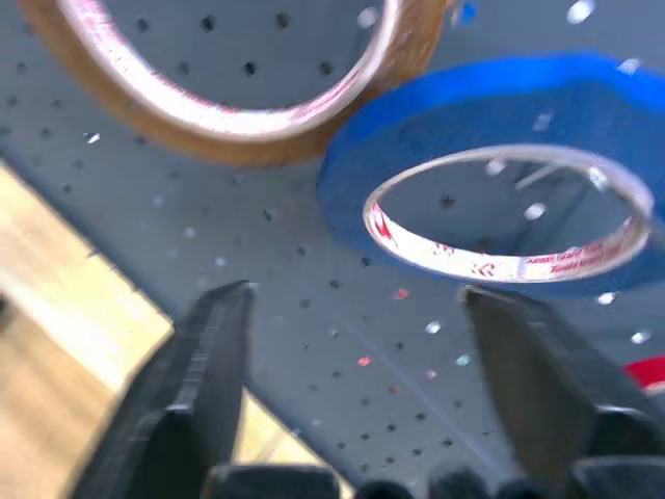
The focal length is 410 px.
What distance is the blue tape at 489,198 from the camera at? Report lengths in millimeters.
Around 171 millimeters.
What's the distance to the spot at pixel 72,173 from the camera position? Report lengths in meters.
Around 0.248 meters.
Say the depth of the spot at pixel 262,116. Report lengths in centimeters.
Around 14.0 centimeters.
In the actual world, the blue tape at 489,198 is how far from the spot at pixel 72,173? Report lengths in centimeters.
Around 23.7 centimeters.
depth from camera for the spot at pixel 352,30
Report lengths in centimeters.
Around 15.2 centimeters.
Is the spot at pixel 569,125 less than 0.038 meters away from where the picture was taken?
No.
